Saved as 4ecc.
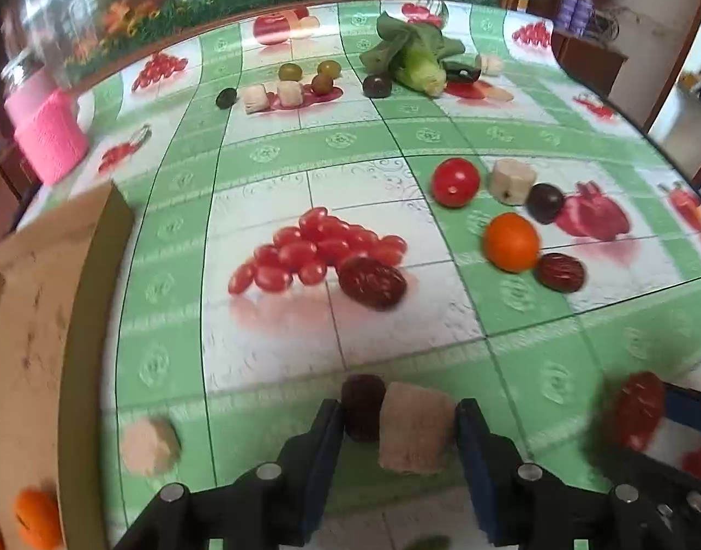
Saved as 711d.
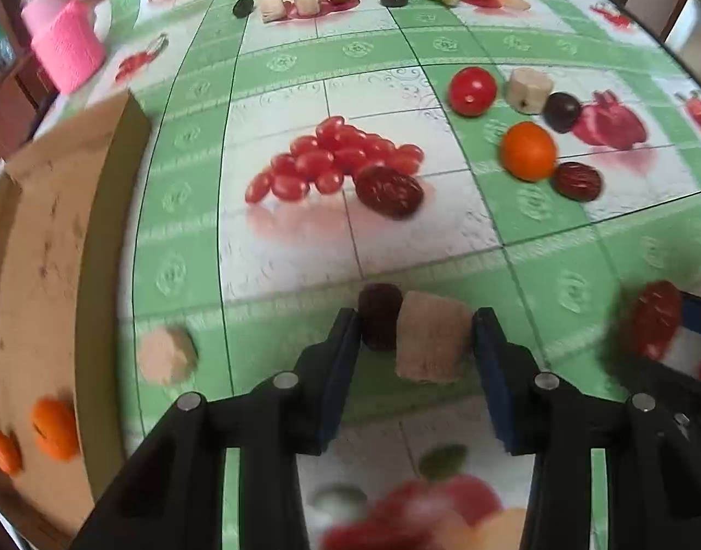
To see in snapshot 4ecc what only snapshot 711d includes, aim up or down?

Down.

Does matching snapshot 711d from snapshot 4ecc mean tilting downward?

Yes.

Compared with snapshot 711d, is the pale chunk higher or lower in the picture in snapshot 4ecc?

Lower.

